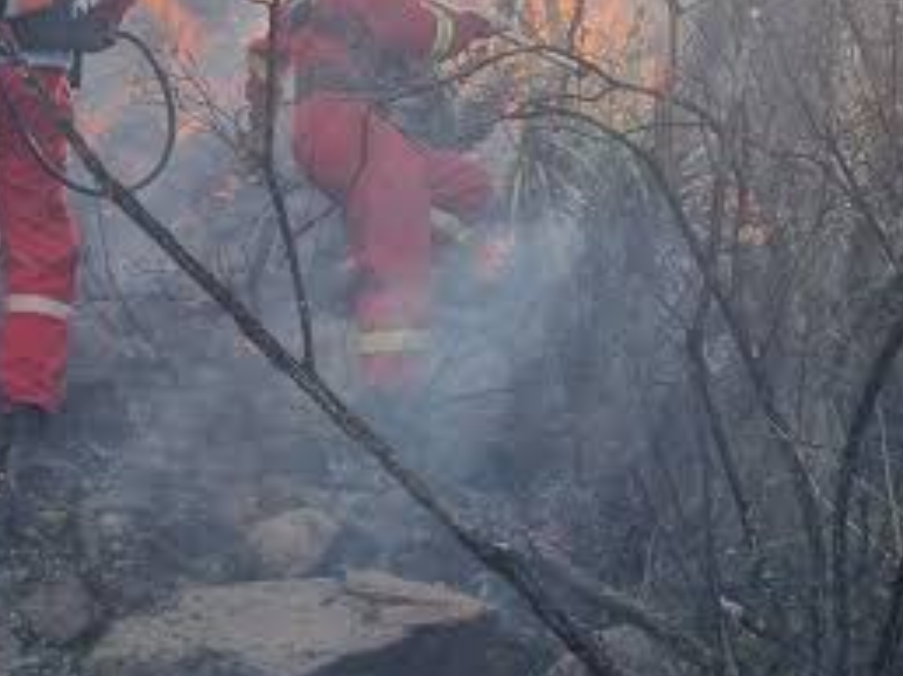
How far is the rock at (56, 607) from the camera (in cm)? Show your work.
Endpoints: (18, 611), (103, 611)
True span ≈ 20.5 cm
Span in pixels = 103 - 18 = 85 px
Focal length ≈ 1390 px
Distance from the camera = focal length · true span / span in pixels = 1390 · 20.5 / 85 = 335.2 cm
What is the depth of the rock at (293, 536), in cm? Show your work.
Endpoints: (247, 533), (339, 533)
True span ≈ 25.7 cm
Span in pixels = 339 - 247 = 92 px
Distance from the camera = focal length · true span / span in pixels = 1390 · 25.7 / 92 = 388.3 cm
